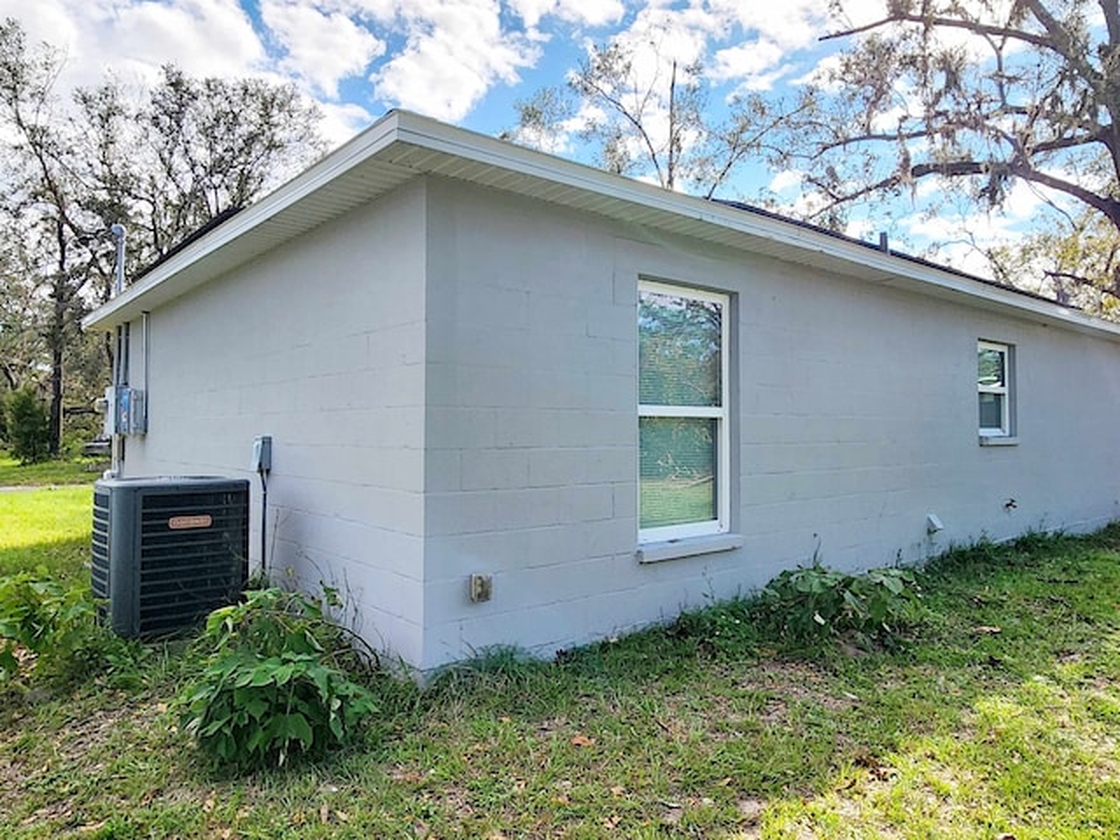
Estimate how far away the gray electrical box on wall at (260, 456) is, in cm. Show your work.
Opposite edges: (262, 435), (261, 473)
Physical span ~ 24.9 cm
Span in the image = sqrt((262 - 261)**2 + (473 - 435)**2) = 38 px
Focal length ~ 730 px
Distance from the camera = focal length * physical span / span in the image = 730 * 24.9 / 38 = 478.3 cm
